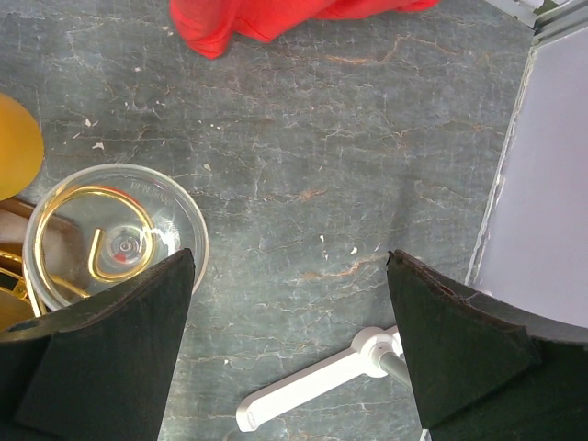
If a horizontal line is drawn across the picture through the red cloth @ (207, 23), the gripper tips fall below it.
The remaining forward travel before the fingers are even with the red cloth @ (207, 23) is 257 millimeters.
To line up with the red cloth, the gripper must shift left.
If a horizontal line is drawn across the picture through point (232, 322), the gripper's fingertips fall above it.
